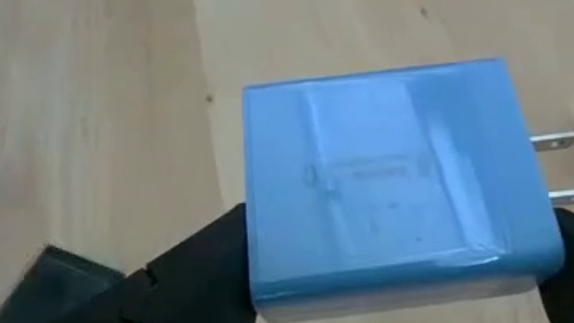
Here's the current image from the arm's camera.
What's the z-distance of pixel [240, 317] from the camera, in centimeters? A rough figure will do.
~9 cm.
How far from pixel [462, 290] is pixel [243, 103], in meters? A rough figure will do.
~0.05 m.
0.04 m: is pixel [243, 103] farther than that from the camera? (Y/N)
Y.
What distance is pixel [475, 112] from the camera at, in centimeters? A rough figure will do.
~9 cm.
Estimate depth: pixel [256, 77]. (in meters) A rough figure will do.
~0.27 m.
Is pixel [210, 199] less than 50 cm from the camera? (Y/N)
Y.
